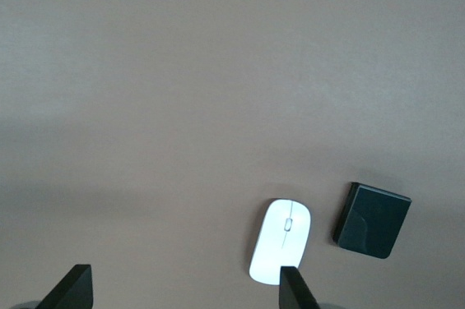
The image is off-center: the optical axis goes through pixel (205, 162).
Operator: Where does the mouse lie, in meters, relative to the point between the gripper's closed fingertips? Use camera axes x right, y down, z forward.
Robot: (0.099, 0.028, 0.214)
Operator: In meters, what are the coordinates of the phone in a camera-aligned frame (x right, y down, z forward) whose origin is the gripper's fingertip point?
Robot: (0.215, 0.009, 0.226)
